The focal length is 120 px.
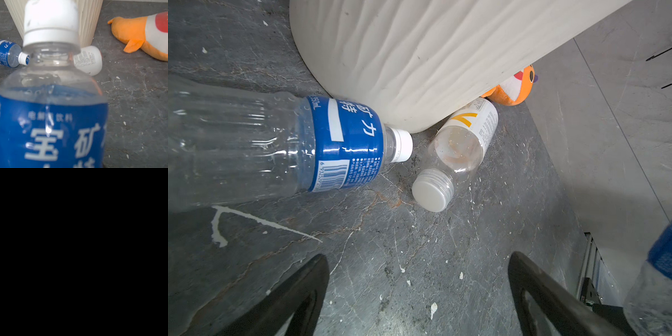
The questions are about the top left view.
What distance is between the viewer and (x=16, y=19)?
0.243m

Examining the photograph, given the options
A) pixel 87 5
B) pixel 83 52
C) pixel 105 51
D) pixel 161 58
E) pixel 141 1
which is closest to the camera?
pixel 87 5

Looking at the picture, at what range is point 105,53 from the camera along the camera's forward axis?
1.231 ft

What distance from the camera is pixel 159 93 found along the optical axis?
32.5 centimetres

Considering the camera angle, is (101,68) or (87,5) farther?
(101,68)

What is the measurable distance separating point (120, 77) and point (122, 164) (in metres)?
0.176

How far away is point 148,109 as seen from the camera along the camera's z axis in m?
0.303

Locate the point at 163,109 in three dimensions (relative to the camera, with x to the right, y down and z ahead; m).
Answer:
(0.158, 0.050, 0.307)

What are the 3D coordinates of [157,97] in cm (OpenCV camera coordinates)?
(15.4, 2.7, 31.9)

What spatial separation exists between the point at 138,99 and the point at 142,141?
3.27 inches

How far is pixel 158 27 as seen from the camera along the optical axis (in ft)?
1.023

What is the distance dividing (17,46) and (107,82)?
0.803 ft

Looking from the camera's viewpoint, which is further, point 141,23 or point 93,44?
point 93,44

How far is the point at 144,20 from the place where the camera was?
33.3 cm

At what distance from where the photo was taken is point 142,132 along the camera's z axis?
0.277 m

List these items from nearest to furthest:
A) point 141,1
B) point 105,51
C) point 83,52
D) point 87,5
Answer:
point 87,5 < point 83,52 < point 105,51 < point 141,1

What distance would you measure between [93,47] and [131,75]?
0.401 ft

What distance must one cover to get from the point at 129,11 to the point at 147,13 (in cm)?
5.6

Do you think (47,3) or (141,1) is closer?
(47,3)

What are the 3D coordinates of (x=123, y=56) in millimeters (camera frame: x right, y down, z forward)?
(102, -72, 374)

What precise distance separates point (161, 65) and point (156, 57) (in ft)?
0.117

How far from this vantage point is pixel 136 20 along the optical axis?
345mm

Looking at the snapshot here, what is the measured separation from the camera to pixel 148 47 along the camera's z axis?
335mm
